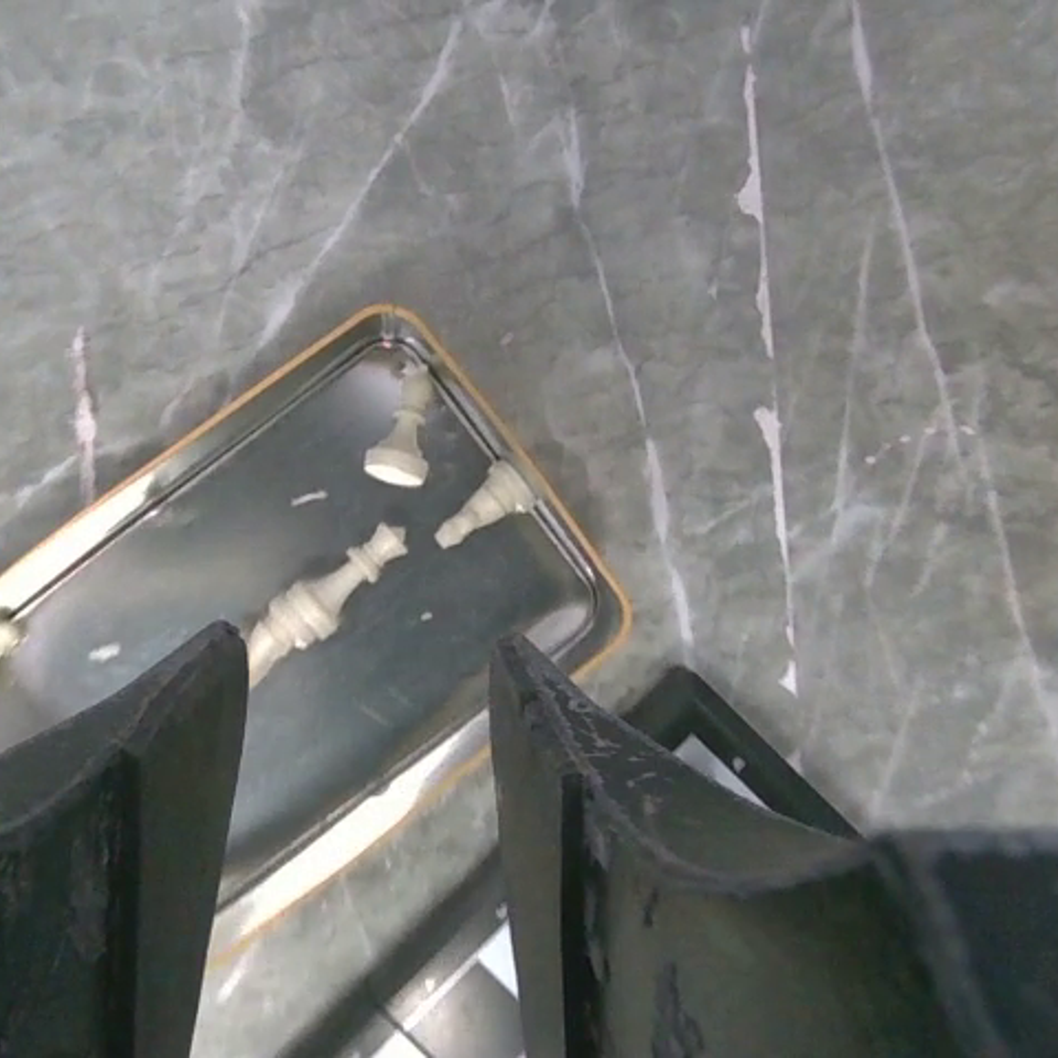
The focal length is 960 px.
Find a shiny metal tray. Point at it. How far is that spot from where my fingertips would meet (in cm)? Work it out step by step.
Where the fingertips would meet: pixel (366, 647), depth ~ 14.9 cm
Shiny metal tray: pixel (234, 519), depth ~ 30.3 cm
Forward = object depth - fingertip depth = 30.3 - 14.9 = 15.4 cm
Right of the fingertips ~ -4.8 cm
Down from the fingertips ~ -2.3 cm
Straight-line distance = sqrt(forward**2 + right**2 + down**2) = sqrt(15.4**2 + (-4.8)**2 + (-2.3)**2) = 16.3 cm
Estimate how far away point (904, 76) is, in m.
0.305
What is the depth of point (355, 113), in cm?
30.6
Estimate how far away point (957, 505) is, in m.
0.306
